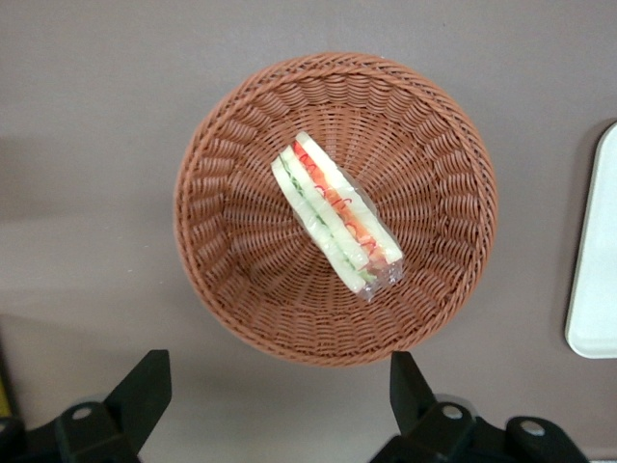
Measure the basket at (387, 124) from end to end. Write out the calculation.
Actual size ≈ 28.6 cm
Endpoints: (175, 209), (496, 209)
Size in the image = 496 − 175 = 321 px
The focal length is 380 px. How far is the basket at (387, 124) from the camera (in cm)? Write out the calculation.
Depth = focal length × actual size / size in the image = 380 × 28.6 / 321 = 33.9 cm
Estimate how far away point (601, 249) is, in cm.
39.8
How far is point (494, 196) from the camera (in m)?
0.326
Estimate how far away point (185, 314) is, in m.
0.427
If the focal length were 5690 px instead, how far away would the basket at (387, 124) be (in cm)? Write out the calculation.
Depth = focal length × actual size / size in the image = 5690 × 28.6 / 321 = 507.0 cm
